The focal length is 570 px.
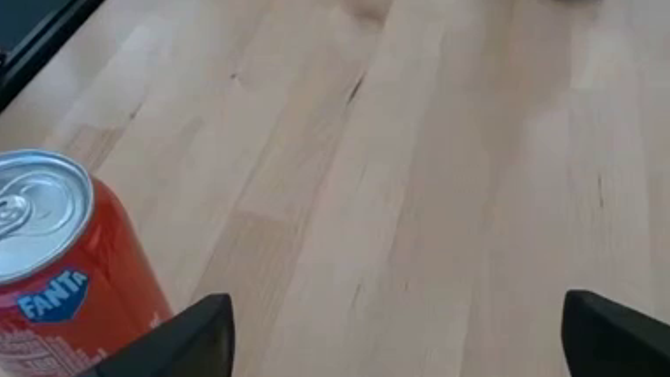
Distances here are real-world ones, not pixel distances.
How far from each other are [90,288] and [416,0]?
1.253 feet

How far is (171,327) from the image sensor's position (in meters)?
0.089

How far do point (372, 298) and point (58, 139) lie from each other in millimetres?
233

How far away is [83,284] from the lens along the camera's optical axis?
173 millimetres

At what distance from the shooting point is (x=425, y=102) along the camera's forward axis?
39.5 centimetres

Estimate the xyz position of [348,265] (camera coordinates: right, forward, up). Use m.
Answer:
(0.007, 0.307, -0.042)

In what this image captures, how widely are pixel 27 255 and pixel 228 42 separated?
30.7cm

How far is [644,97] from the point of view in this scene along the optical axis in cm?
39.6

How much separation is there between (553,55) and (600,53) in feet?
0.117

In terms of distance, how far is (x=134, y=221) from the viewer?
33.0 centimetres

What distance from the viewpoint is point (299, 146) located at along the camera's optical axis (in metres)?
0.369

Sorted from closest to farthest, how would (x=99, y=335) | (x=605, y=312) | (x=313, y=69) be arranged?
(x=605, y=312), (x=99, y=335), (x=313, y=69)

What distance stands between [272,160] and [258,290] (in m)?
0.095

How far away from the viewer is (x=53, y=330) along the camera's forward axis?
6.82 inches

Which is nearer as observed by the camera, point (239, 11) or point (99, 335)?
point (99, 335)

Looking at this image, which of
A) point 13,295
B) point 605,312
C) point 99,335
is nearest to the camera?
point 605,312

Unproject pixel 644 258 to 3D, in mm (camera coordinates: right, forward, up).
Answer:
(168, 307, -38)

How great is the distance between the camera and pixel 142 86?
412 mm

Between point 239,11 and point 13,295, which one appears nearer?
point 13,295

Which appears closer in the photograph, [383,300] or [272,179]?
[383,300]

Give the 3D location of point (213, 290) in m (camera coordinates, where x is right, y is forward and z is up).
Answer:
(-0.064, 0.298, -0.053)

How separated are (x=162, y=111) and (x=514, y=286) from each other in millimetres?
254

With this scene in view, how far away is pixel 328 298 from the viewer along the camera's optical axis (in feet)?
0.963
